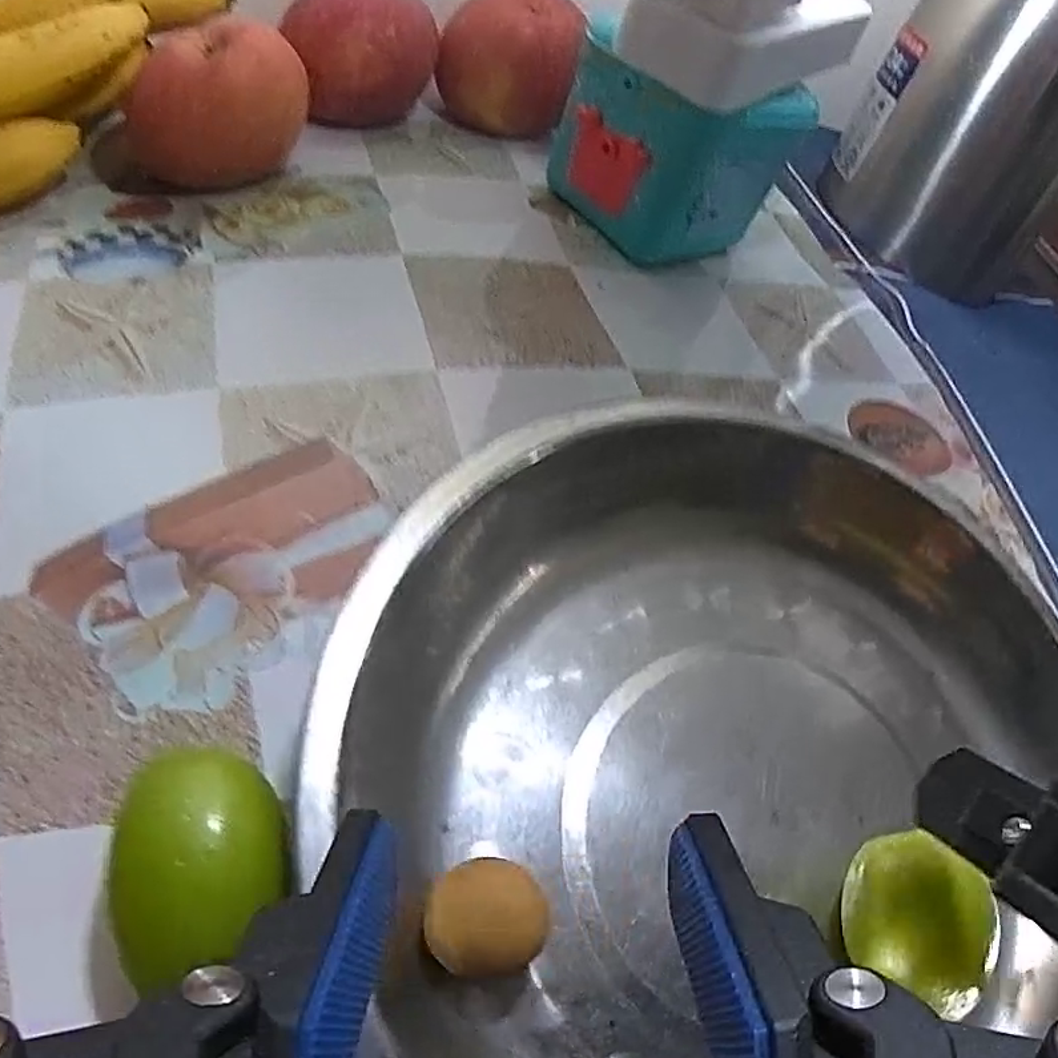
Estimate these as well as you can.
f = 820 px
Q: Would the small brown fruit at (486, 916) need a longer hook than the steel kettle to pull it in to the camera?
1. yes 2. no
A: 2
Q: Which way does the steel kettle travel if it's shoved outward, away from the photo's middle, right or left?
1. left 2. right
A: 2
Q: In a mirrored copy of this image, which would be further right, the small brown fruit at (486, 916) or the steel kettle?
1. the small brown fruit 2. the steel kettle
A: 1
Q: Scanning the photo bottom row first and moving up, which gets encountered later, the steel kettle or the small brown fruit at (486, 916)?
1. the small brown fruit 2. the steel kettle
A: 2
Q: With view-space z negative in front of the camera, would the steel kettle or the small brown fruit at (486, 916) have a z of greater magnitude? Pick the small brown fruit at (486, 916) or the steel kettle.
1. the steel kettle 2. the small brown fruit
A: 1
